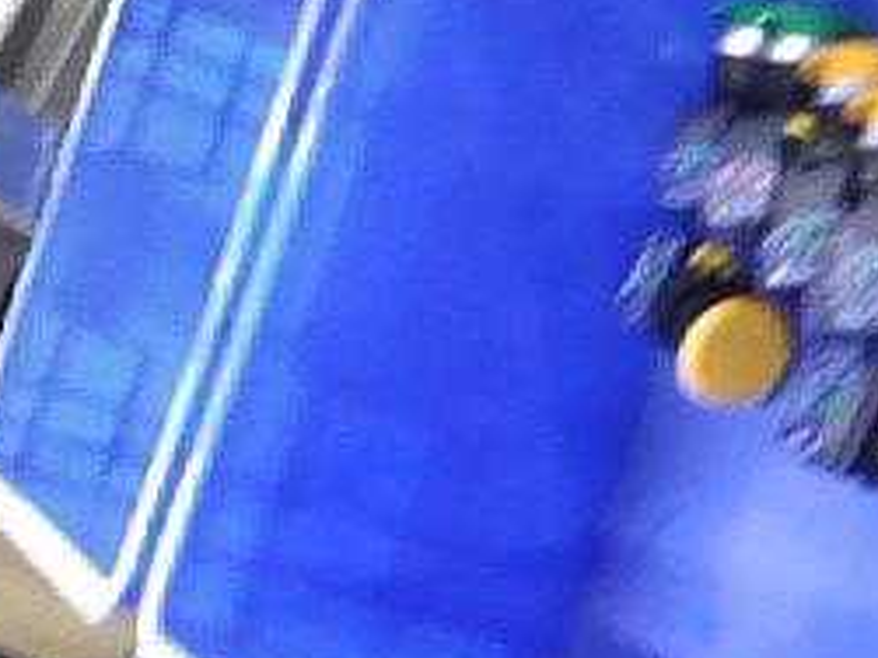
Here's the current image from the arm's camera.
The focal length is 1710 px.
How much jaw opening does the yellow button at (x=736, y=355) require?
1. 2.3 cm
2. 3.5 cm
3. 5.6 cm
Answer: 2.
